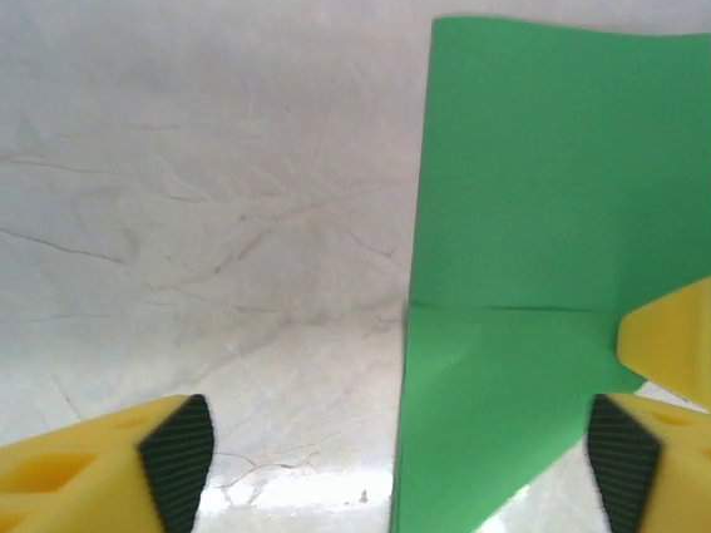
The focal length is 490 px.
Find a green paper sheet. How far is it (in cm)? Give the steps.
Location: (569, 196)
Opposite edges: (552, 460), (587, 32)
Span in the image = √((587 - 552)² + (460 - 32)²) = 429 px
Actual span ≈ 16.4 cm
Depth = focal length · actual span / span in the image = 490 · 16.4 / 429 = 18.7 cm
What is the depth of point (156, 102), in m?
0.15
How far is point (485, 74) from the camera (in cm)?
18.1
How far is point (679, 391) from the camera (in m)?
0.13
